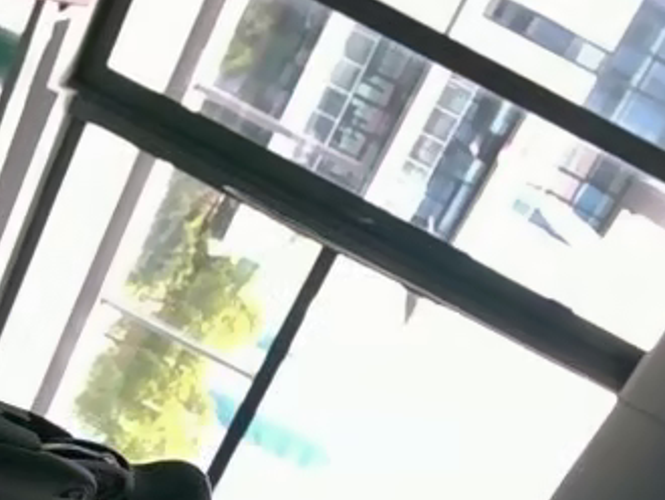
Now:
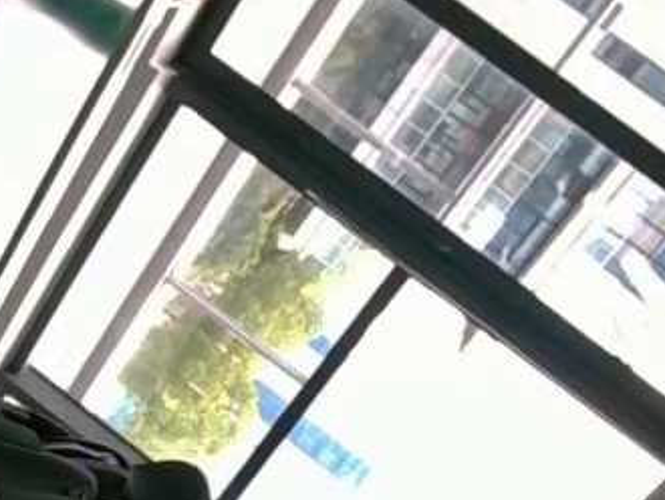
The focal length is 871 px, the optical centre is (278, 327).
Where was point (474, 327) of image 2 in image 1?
[414, 296]
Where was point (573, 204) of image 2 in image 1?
[488, 164]
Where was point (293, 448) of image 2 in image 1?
[256, 449]
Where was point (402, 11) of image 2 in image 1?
[291, 1]
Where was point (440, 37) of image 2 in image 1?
[333, 21]
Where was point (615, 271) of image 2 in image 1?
[539, 221]
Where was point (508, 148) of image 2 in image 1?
[417, 119]
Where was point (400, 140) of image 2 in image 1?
[311, 128]
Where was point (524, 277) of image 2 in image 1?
[455, 240]
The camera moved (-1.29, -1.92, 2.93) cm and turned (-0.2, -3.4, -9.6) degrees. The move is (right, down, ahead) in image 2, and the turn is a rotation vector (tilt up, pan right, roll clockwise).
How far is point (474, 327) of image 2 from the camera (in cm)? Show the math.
Match in image 1: (414, 296)
Lens distortion: small
With the camera's turn undone = (414, 296) rotated by (0.2, 3.4, 9.6) degrees = (471, 320)
Disparity in y = 320 − 327 = -7 px, too small to triangulate
Estimated depth ≈ 248.3 cm
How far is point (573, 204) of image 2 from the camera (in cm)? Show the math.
Match in image 1: (488, 164)
Lens distortion: small
With the camera's turn undone = (488, 164) rotated by (0.2, 3.4, 9.6) degrees = (569, 200)
Disparity in x = 569 − 573 = -4 px, too small to triangulate
Estimated depth ≈ 237.6 cm
